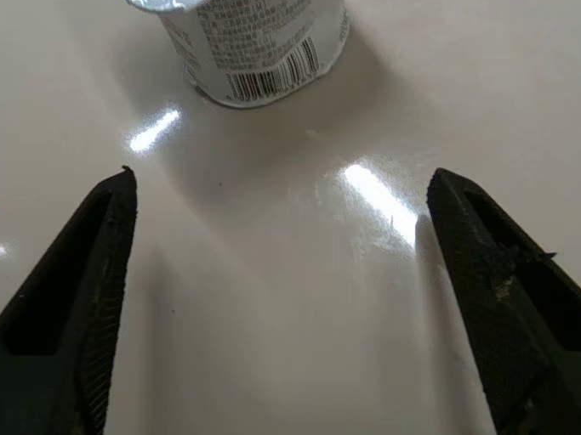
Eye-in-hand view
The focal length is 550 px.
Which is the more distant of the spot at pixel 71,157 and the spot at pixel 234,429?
the spot at pixel 71,157
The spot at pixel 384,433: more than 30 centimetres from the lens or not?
no
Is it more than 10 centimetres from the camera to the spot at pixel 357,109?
yes
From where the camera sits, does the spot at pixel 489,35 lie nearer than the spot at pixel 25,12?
yes
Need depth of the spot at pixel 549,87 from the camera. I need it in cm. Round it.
16 centimetres
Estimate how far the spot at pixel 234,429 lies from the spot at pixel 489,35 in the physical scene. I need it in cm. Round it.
13 centimetres
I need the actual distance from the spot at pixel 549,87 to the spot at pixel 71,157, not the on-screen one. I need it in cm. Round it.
15 centimetres
